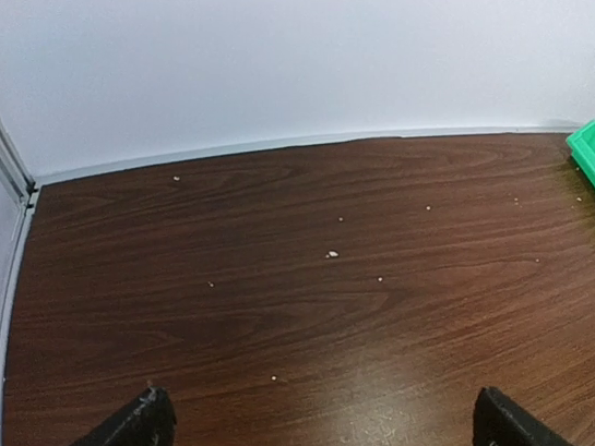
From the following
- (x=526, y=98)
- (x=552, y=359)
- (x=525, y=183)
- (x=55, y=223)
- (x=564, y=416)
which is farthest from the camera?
(x=526, y=98)

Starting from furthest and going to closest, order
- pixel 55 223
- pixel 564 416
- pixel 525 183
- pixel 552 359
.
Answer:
pixel 525 183
pixel 55 223
pixel 552 359
pixel 564 416

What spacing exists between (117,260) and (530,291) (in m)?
0.456

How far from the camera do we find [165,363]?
0.975 ft

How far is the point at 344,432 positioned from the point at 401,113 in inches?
16.92

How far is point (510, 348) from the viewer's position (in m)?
0.312

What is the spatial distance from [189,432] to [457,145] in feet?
1.649

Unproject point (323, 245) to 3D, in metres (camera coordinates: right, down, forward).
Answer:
(0.027, 0.024, 0.385)

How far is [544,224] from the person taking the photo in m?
0.417

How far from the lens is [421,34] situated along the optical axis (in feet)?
1.361

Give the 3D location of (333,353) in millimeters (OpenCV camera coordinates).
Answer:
(31, 116, 312)

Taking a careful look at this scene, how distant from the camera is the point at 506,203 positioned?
0.437 metres

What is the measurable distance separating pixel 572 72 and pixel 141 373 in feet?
2.549

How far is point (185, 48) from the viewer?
37.4 centimetres

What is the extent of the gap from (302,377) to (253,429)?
6.2cm

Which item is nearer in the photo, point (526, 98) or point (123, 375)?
point (123, 375)

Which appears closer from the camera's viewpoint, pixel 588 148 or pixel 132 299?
pixel 132 299

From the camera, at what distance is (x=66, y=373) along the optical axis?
0.919ft

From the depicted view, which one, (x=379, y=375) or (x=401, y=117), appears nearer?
(x=379, y=375)

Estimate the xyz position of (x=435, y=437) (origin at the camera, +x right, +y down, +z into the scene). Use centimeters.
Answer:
(11.5, 18.5, 26.2)

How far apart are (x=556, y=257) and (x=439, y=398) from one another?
9.84 inches

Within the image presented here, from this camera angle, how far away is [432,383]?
29.4cm

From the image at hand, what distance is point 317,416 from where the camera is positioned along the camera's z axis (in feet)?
0.906
